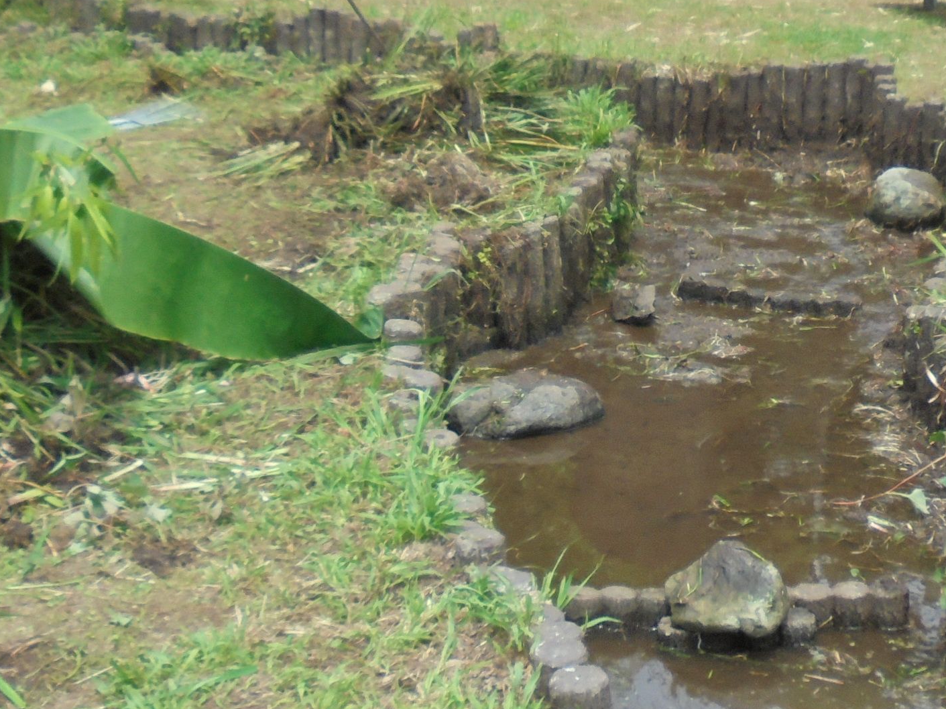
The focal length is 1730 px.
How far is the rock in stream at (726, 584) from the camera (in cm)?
479.3
